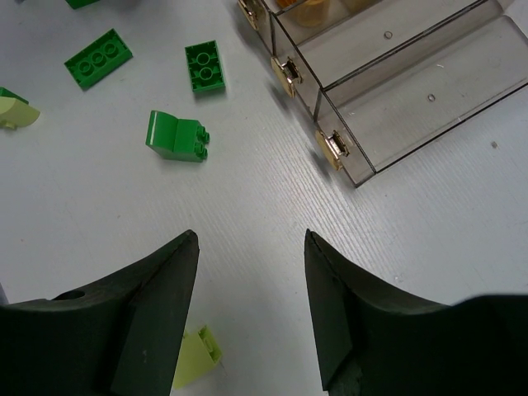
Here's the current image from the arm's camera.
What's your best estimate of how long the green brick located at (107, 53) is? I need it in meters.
0.064 m
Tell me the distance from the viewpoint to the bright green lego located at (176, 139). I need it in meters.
0.292 m
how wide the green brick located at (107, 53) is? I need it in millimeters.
37 mm
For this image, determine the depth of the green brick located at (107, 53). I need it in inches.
13.1 in
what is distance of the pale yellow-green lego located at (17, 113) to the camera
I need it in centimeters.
32.0 cm
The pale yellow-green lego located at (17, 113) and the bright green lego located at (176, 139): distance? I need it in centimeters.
17.4 cm
